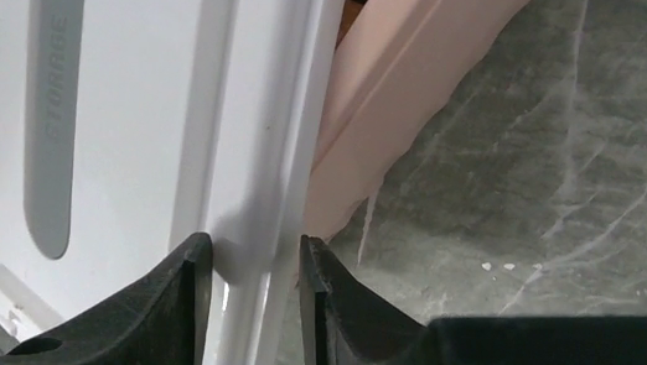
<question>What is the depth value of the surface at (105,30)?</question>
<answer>17.3 cm</answer>
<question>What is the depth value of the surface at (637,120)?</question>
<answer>23.2 cm</answer>
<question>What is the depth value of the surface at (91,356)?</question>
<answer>6.1 cm</answer>
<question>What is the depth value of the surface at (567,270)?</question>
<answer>25.4 cm</answer>
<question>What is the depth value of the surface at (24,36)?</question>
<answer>20.2 cm</answer>
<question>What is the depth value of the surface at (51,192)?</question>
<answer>20.6 cm</answer>
